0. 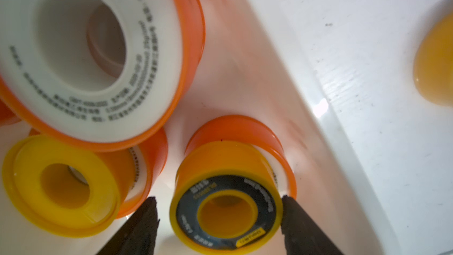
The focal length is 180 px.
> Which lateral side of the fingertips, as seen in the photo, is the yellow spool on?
left
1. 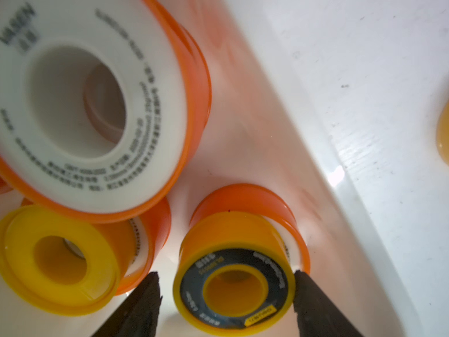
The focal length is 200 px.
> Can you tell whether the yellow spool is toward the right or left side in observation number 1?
left
